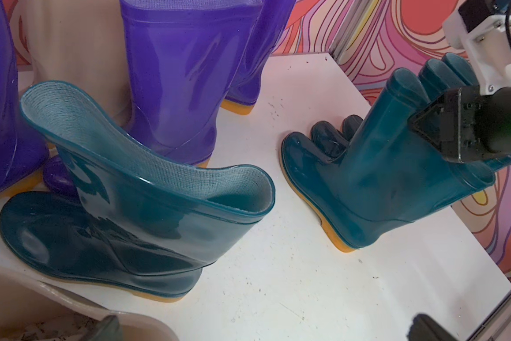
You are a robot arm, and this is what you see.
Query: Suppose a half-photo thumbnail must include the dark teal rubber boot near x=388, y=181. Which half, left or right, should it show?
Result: right
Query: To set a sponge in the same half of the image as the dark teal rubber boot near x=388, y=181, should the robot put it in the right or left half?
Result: right
